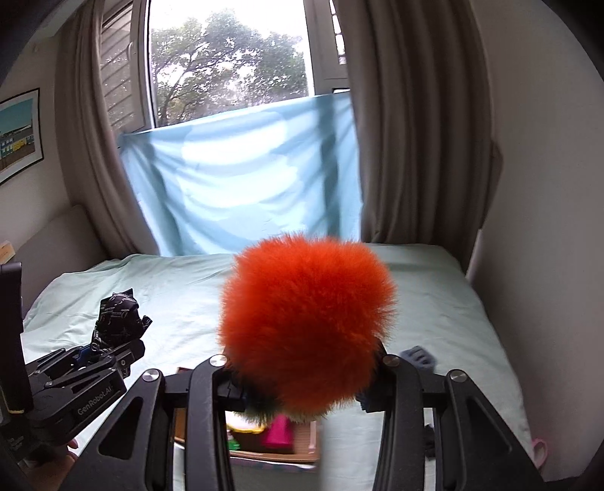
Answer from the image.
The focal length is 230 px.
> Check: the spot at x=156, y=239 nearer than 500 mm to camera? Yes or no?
no
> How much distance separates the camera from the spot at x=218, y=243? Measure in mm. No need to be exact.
From where the picture was taken, the spot at x=218, y=243 is about 1232 mm away.
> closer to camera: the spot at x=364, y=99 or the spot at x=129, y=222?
Of the spot at x=364, y=99 and the spot at x=129, y=222, the lower depth value goes to the spot at x=364, y=99.
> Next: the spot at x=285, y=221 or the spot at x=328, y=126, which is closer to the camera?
Weighing the spot at x=285, y=221 against the spot at x=328, y=126 for camera distance, the nearer is the spot at x=328, y=126.
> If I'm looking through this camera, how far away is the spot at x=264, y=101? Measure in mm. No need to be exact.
Seen from the camera, the spot at x=264, y=101 lies at a depth of 838 mm.
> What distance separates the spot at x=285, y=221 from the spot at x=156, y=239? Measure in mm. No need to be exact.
As the crow flies, the spot at x=285, y=221 to the spot at x=156, y=239 is 798 mm.
